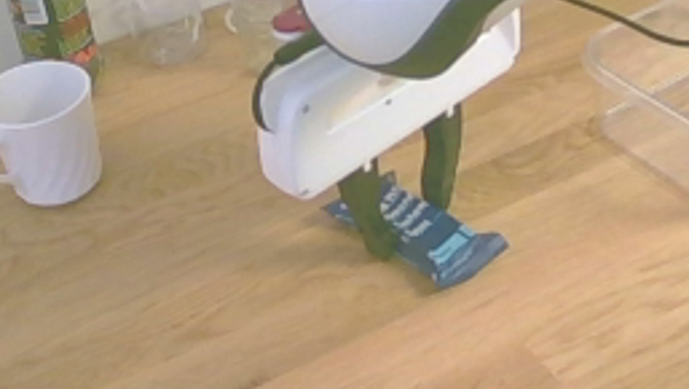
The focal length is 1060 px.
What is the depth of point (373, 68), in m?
0.48
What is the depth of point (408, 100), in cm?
65.6
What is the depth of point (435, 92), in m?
0.67
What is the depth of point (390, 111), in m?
0.65
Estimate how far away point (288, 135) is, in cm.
60.0
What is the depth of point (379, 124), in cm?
64.6
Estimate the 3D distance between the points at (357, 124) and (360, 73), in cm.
3.4
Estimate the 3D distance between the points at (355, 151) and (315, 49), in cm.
7.4
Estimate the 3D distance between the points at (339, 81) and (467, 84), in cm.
11.7
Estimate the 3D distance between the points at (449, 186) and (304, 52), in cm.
18.4
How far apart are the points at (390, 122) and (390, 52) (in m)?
0.19
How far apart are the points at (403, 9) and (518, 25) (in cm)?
26.6
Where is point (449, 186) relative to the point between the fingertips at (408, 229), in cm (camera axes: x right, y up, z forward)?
2.7, 3.0, -0.7
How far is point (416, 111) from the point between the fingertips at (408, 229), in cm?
11.1
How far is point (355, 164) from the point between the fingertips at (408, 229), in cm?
11.2
